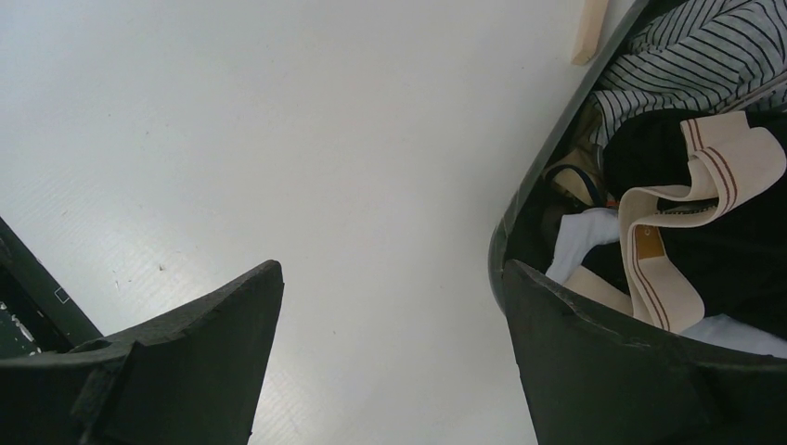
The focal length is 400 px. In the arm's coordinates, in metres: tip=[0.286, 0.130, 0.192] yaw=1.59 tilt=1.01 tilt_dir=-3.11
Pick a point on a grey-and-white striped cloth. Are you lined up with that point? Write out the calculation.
Grey-and-white striped cloth: pixel (703, 60)
Spot straight below the gripper: (397, 269)
Offset right in the picture ~ 0.206 m
Offset up in the picture ~ 0.139 m
Picture right, in the arm's axes = (cos(yaw), sin(yaw)) = (cos(1.59), sin(1.59)) = (-0.019, 1.000)
Picture up, in the arm's axes = (-sin(yaw), cos(yaw)) = (-1.000, -0.019)
Move = offset right * picture right + offset up * picture up = 0.206 * (-0.019, 1.000) + 0.139 * (-1.000, -0.019) = (-0.143, 0.203) m
New position = tip + move = (0.286, 0.130) + (-0.143, 0.203) = (0.143, 0.333) m
Distance to move = sqrt((-0.143)**2 + 0.203**2) = 0.248 m
Lined up (within 0.02 m)? 0.248 >= 0.02, so no
